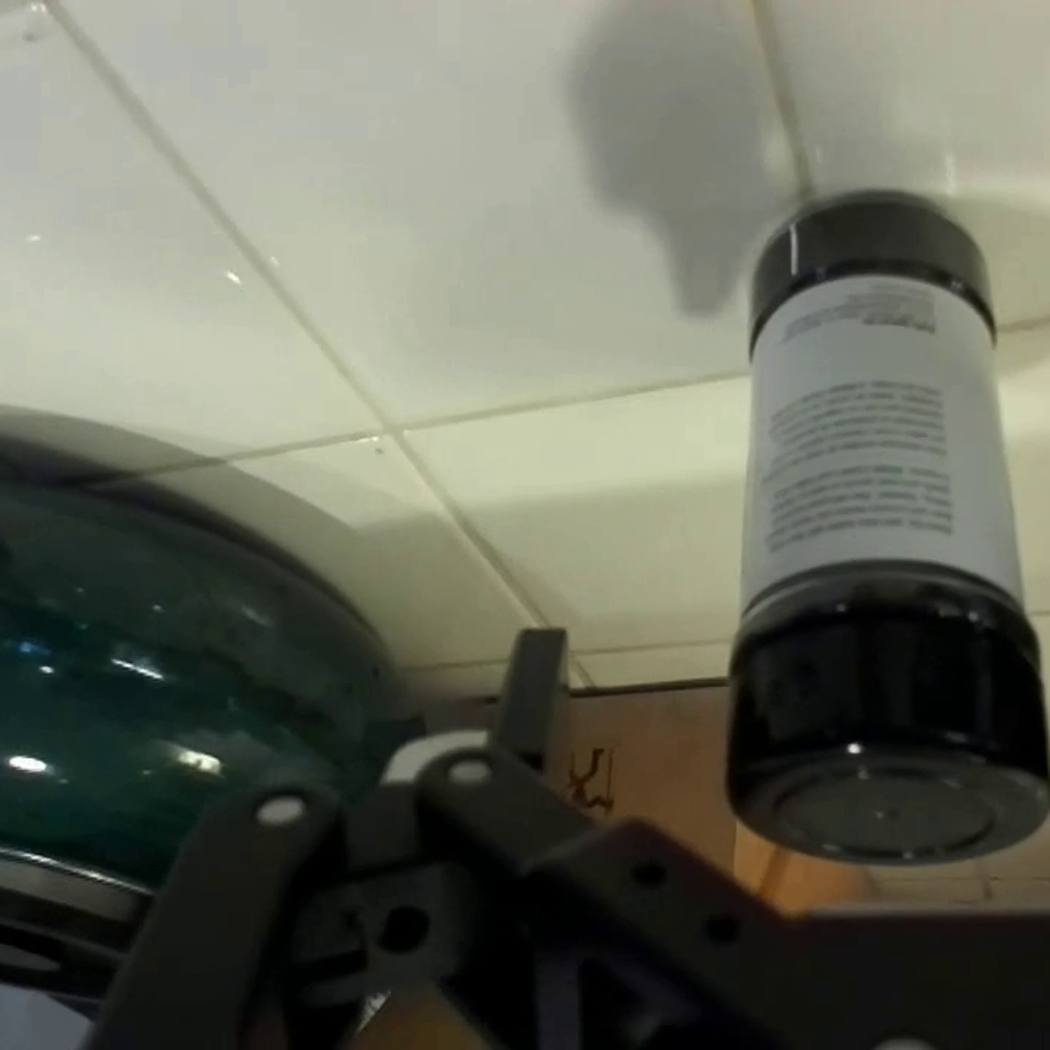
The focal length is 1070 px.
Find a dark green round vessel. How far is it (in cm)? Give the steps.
Location: (22, 665)
Opposite edges: (36, 856), (77, 492)
Size in the image = sqrt((77 - 36)**2 + (856 - 492)**2) = 366 px
Real size ~ 8.9 cm
Distance from the camera = focal length * real size / size in the image = 1070 * 8.9 / 366 = 26.0 cm
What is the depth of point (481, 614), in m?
0.329
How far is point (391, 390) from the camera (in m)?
0.249
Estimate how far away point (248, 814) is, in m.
0.105
